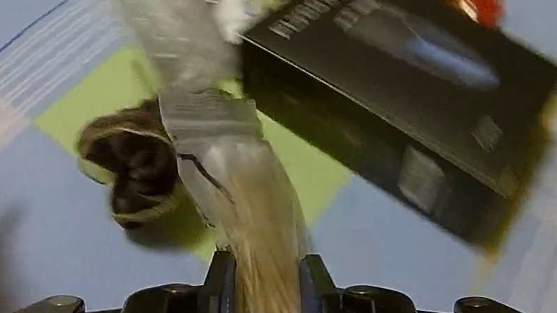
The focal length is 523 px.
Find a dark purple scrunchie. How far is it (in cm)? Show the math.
Location: (129, 162)
Edge pixels: (111, 112), (149, 223)
Apparent span = √((149 - 111)² + (223 - 112)²) = 117 px
Real span ≈ 4.1 cm
Distance = focal length × real span / apparent span = 523 × 4.1 / 117 = 18.3 cm
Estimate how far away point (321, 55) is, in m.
0.202
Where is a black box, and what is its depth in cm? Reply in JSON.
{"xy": [400, 85], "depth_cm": 18.9}
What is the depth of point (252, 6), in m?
0.255
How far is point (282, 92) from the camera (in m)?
0.216
